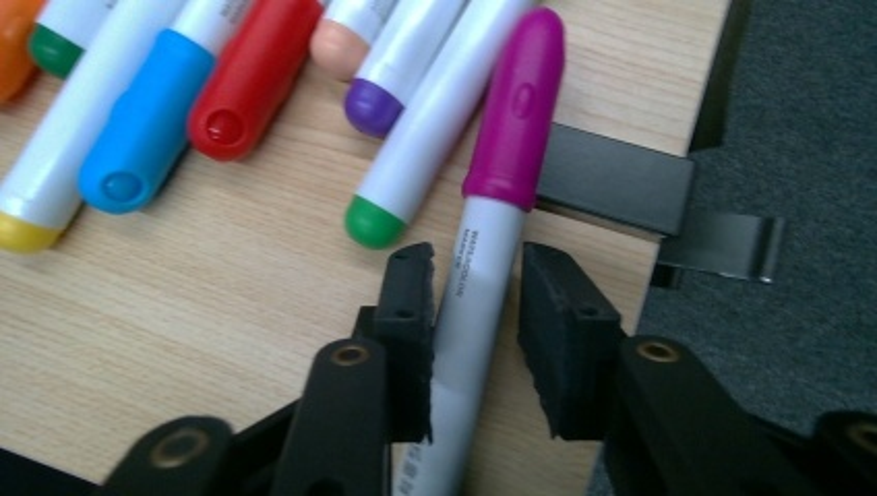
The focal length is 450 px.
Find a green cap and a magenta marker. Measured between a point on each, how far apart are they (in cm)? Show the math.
Green cap: pixel (375, 228), depth ≈ 10.8 cm
Magenta marker: pixel (501, 180), depth ≈ 8.5 cm
Gap across the image ≈ 2.8 cm
Depth gap = 10.8 − 8.5 = 2.3 cm
Distance = √(gap across the image² + depth gap²) = √(2.8² + 2.3²) = 3.6 cm
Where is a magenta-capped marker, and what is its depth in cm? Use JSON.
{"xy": [528, 73], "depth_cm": 8.6}
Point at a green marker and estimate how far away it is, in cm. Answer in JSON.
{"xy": [71, 27], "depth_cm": 11.3}
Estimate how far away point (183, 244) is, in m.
0.12
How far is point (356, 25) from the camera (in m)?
0.11
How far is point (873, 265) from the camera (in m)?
0.73
